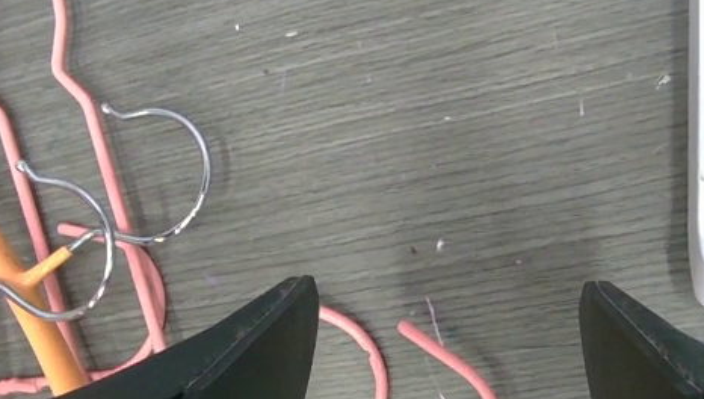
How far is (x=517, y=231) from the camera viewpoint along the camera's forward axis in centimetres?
20.2

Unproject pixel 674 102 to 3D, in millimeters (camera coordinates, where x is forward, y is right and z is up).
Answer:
(186, 98, 30)

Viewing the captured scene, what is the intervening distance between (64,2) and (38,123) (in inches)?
1.87

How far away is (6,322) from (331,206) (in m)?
0.14

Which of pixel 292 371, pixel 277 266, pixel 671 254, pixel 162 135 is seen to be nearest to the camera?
pixel 292 371

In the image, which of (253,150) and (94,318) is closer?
(253,150)

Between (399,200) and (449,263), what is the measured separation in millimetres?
27

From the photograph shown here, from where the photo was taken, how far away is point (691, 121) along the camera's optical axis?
177 mm

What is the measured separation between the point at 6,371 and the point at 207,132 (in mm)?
124

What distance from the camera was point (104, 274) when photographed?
25.7 cm

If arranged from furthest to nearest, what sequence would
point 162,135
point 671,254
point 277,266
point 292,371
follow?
point 162,135
point 277,266
point 671,254
point 292,371

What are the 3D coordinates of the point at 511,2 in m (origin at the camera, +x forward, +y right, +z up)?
(0.207, 0.052, 0.064)

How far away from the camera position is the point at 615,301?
0.391ft

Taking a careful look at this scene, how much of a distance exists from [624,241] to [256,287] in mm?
126

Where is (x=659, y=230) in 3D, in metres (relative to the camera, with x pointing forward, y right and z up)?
(0.186, 0.093, -0.009)

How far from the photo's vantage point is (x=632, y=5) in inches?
7.60

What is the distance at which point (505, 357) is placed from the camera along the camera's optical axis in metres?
0.20

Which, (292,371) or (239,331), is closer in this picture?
(239,331)

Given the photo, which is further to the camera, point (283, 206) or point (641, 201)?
point (283, 206)

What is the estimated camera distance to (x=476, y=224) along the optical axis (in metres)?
0.21

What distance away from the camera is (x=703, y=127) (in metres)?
0.17

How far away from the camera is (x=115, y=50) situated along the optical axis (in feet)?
0.86

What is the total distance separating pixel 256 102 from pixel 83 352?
0.12 m
